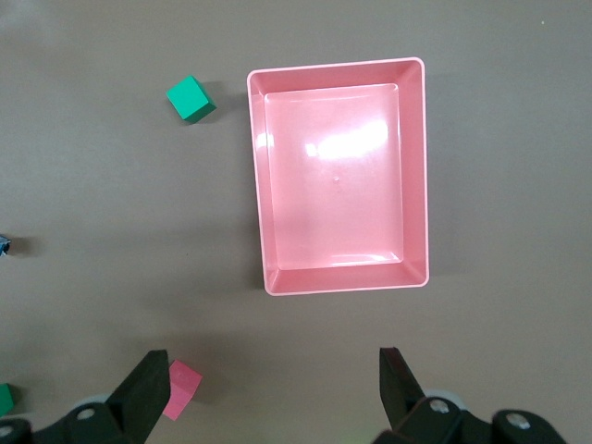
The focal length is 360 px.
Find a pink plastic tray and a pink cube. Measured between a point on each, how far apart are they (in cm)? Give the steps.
Pink plastic tray: pixel (338, 129), depth: about 58.8 cm
Pink cube: pixel (186, 379), depth: about 63.3 cm
Gap in the image plane: about 50.6 cm
Depth gap = 63.3 - 58.8 = 4.5 cm
Straight-line distance = sqrt(gap in the image plane^2 + depth gap^2) = sqrt(50.6^2 + 4.5^2) = 50.8 cm
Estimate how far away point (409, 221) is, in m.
0.580
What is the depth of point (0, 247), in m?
0.610
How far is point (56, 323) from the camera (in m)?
0.657
